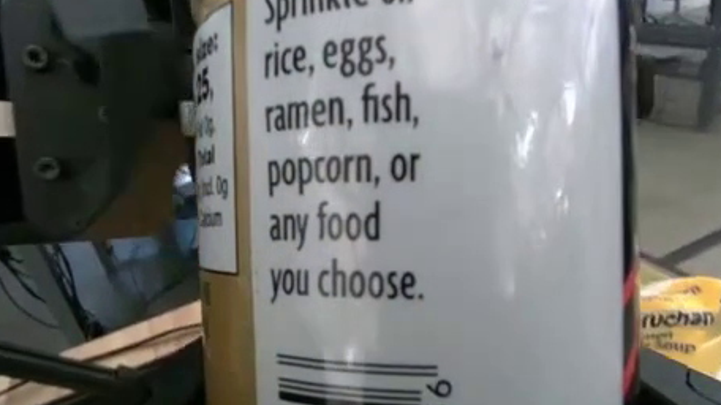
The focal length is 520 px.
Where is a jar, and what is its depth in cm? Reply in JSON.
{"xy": [410, 252], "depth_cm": 5.5}
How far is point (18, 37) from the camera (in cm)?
11.3
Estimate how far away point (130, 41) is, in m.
0.119
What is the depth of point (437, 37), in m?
0.054
